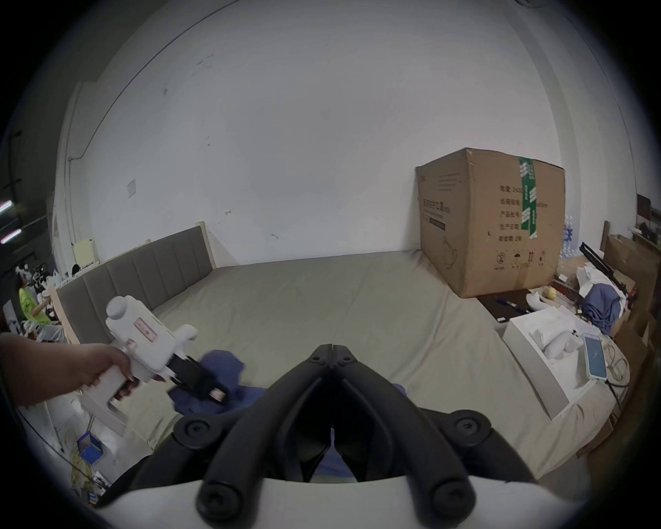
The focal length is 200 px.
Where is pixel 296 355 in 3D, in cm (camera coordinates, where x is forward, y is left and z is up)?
(46.0, 8.6, -23.1)

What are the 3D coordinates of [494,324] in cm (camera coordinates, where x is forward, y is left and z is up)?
(41.4, -46.8, -17.2)

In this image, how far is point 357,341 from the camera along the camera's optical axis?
18.97 inches

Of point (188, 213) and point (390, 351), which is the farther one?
point (188, 213)

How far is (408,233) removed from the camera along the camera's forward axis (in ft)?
3.672

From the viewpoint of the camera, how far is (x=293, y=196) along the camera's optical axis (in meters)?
1.146

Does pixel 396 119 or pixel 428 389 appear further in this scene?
pixel 396 119

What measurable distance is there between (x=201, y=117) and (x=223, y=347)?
5.235ft

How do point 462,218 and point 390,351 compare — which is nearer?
point 390,351

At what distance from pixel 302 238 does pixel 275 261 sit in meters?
0.261

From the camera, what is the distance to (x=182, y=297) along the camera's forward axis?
906 mm

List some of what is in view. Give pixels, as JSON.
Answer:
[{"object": "phone", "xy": [596, 352]}, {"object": "grey headboard", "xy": [143, 264]}]

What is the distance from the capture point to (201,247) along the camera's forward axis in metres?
1.255

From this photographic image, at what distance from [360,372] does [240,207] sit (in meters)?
1.373

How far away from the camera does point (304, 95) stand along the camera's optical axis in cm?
89.5

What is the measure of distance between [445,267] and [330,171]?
802 millimetres

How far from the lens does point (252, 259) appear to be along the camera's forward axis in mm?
1343

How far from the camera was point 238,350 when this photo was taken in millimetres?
492
